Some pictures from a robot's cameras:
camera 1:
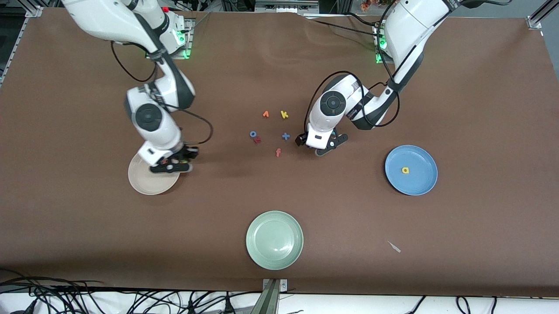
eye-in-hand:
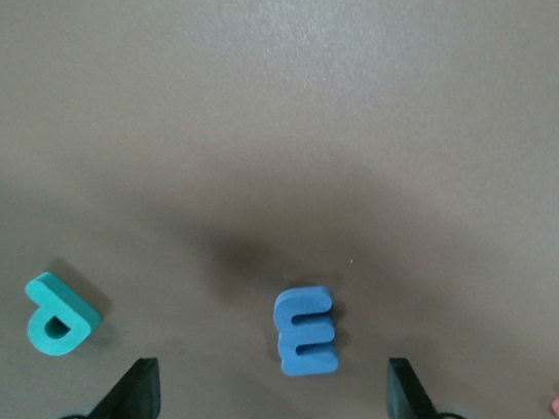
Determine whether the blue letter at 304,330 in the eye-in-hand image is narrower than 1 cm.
no

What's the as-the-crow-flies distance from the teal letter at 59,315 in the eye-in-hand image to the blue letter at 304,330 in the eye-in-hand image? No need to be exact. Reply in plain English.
The blue letter at 304,330 in the eye-in-hand image lies at a distance from the teal letter at 59,315 in the eye-in-hand image of about 10 cm.

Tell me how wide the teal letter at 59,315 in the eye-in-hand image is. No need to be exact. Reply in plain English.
The true width of the teal letter at 59,315 in the eye-in-hand image is 3 cm.

